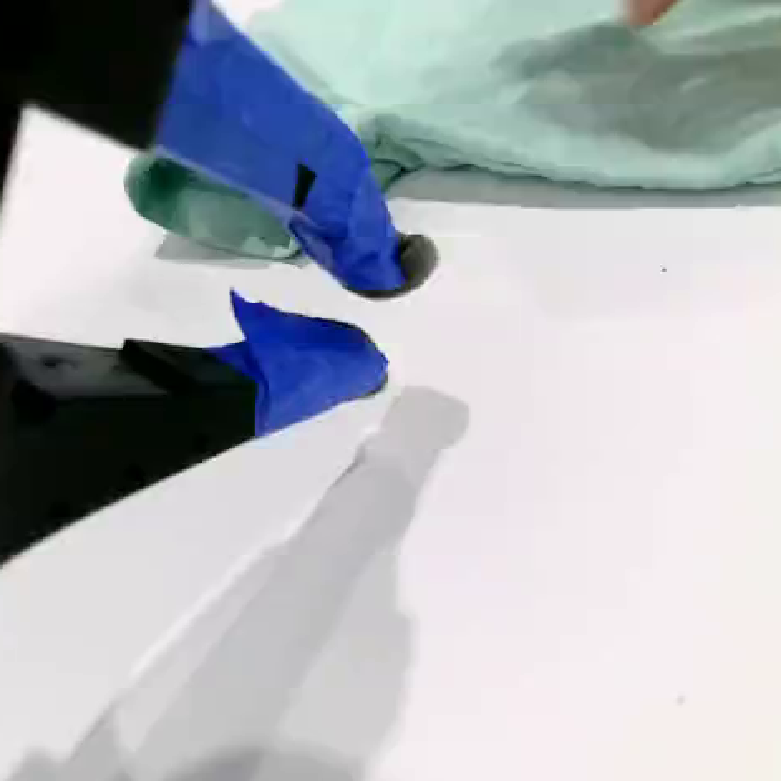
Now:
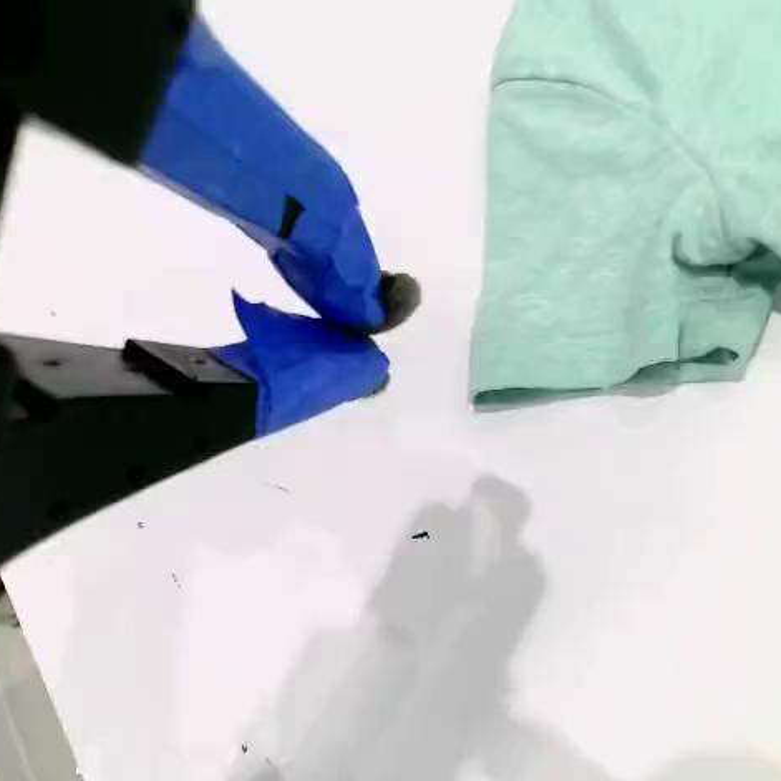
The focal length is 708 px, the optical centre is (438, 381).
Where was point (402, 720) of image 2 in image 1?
[67, 586]
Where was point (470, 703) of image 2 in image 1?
[140, 544]
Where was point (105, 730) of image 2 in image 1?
out of view
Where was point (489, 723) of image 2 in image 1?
[157, 550]
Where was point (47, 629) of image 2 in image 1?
out of view
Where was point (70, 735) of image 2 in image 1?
out of view
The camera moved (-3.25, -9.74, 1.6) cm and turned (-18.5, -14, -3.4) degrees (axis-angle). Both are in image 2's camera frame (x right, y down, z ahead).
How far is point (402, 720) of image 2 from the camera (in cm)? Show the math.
In image 1: (67, 586)
Lens distortion: too large to triangulate
Depth by eye ≈ 16.9 cm
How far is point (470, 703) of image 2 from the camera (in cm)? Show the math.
In image 1: (140, 544)
Lens distortion: too large to triangulate
Depth by eye ≈ 16.2 cm
